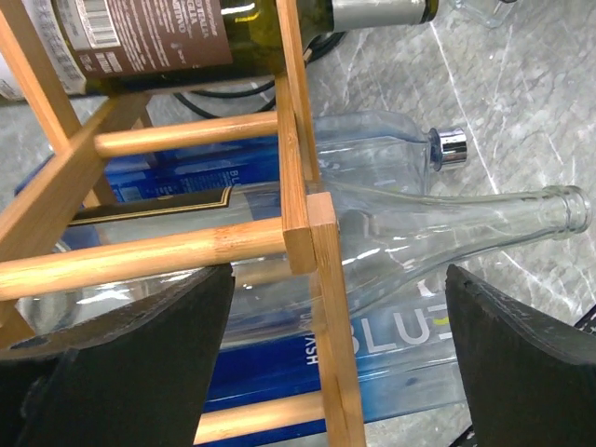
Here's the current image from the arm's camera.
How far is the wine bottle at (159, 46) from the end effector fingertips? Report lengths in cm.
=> 16
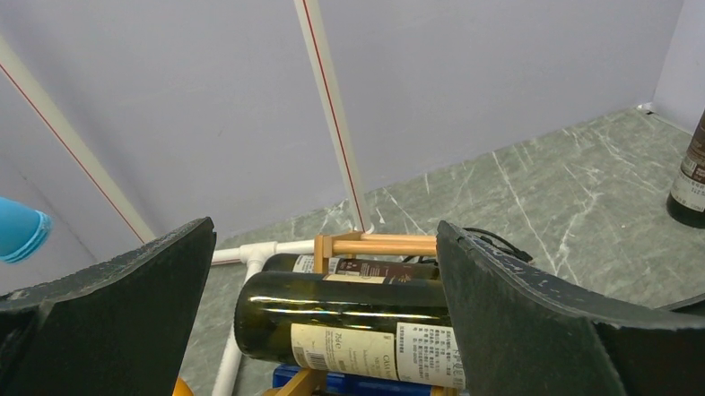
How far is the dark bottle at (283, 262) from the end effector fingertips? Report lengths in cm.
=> 28
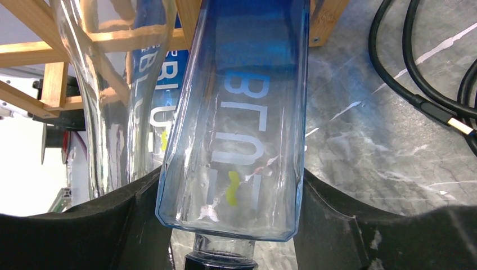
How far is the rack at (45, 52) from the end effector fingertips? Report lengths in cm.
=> 20
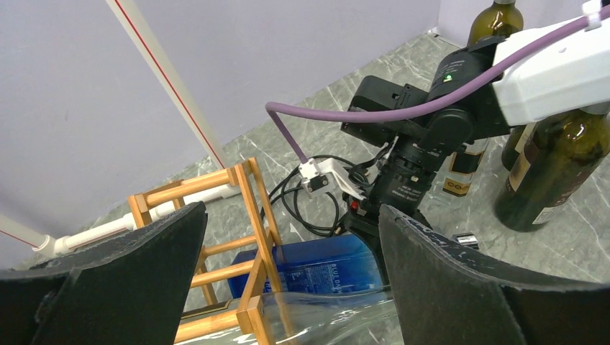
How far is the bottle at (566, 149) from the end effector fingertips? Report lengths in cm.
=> 35
